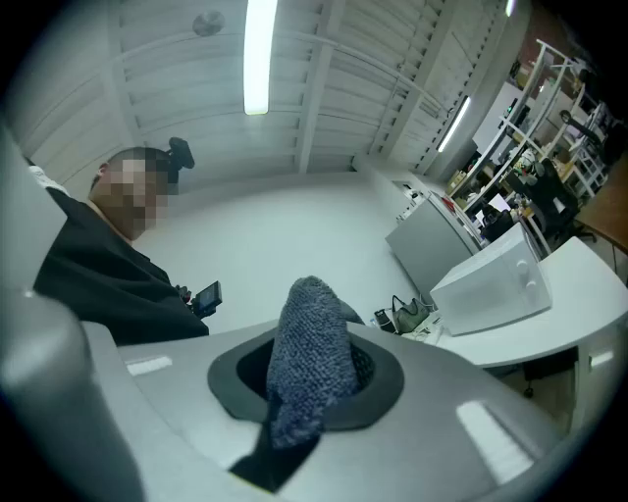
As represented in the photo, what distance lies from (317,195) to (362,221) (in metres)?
0.538

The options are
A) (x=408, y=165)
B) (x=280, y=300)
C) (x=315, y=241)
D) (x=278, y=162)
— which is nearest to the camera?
(x=280, y=300)

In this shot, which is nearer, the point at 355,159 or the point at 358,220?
the point at 358,220

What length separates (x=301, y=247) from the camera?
3.729 ft

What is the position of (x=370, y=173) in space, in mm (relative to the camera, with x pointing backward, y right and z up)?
(-1778, 755, 1012)

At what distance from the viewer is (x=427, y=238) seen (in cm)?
89.1

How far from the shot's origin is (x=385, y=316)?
0.894 meters

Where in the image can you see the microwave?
(491, 285)

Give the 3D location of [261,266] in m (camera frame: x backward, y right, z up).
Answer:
(-0.995, -0.366, -0.123)

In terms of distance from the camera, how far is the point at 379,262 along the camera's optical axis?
47.11 inches

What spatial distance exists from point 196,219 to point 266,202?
2.148ft

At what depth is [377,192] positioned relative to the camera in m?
1.766

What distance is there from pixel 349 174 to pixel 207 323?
7.259 ft

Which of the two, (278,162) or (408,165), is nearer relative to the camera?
(278,162)

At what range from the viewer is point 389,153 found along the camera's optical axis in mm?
1923

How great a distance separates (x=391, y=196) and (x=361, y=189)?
371mm

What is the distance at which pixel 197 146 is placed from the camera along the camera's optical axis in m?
1.015

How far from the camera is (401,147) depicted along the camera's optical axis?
2.041 m
